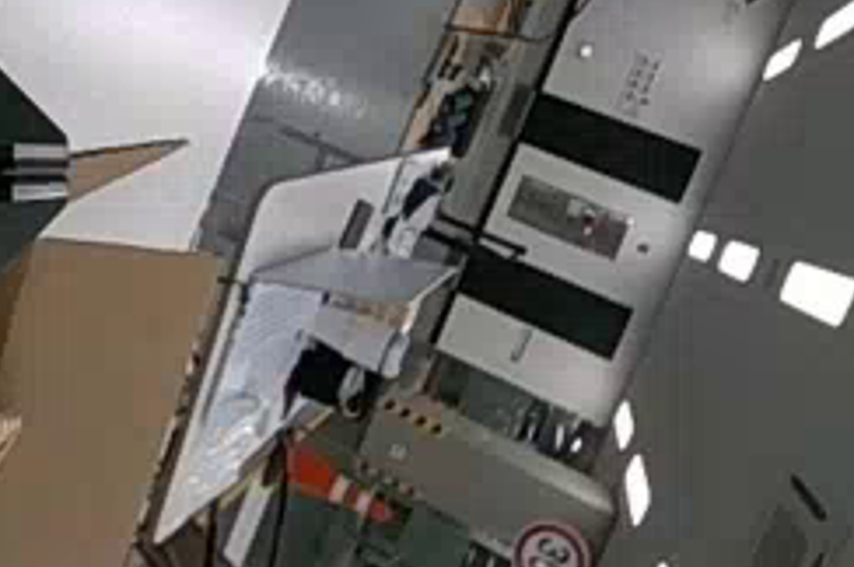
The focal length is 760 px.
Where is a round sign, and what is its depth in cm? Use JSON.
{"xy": [554, 558], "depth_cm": 453.8}
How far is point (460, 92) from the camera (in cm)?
529.3
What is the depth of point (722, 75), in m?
9.598
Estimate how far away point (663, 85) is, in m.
9.808
